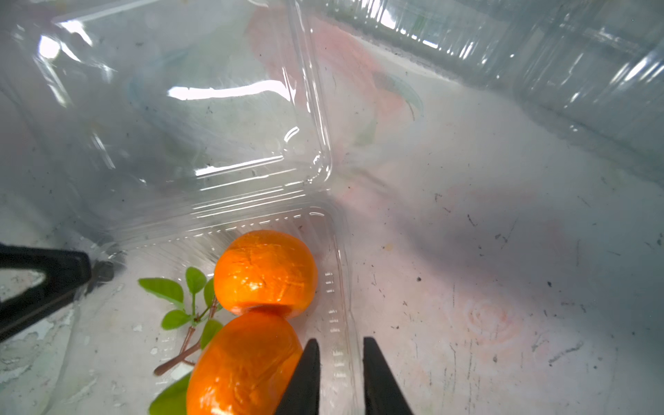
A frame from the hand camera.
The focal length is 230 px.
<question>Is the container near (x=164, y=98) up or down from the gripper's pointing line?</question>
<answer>up</answer>
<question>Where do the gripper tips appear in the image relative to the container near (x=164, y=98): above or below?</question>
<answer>below</answer>
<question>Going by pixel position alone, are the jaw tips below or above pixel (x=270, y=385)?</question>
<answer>above</answer>
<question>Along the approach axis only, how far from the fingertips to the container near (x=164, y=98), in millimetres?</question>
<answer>~182 mm</answer>
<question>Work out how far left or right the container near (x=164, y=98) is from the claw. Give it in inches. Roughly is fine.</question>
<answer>7 in left</answer>
